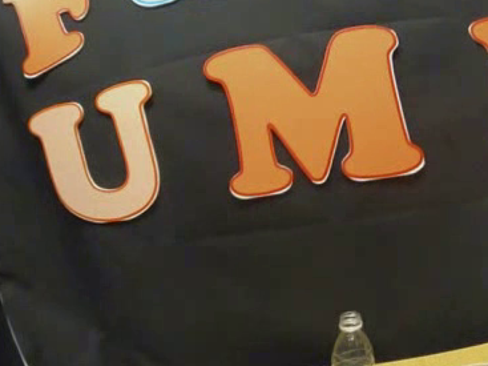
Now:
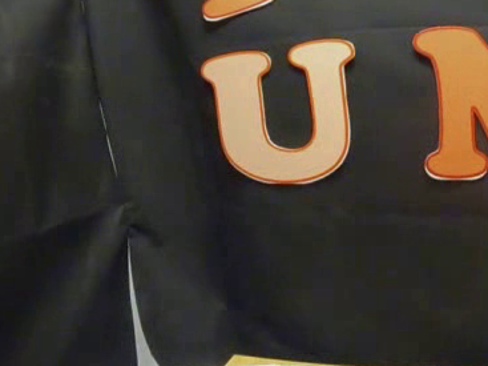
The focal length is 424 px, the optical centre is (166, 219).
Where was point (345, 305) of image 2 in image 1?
[192, 325]
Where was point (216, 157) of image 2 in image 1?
[56, 203]
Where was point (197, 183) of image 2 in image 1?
[51, 225]
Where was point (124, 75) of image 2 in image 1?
out of view
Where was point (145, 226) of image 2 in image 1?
[11, 273]
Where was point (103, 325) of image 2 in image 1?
out of view
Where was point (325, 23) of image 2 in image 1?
[126, 64]
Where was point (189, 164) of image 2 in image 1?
[41, 209]
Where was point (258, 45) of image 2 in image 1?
[71, 96]
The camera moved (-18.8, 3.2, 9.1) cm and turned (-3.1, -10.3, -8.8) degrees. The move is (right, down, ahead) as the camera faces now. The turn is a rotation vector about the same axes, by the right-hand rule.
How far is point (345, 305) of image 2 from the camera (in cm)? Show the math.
Match in image 1: (192, 325)
Lens distortion: too large to triangulate
Estimated depth ≈ 80.9 cm
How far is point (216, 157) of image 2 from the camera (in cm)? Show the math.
Match in image 1: (56, 203)
Lens distortion: too large to triangulate
Estimated depth ≈ 95.5 cm
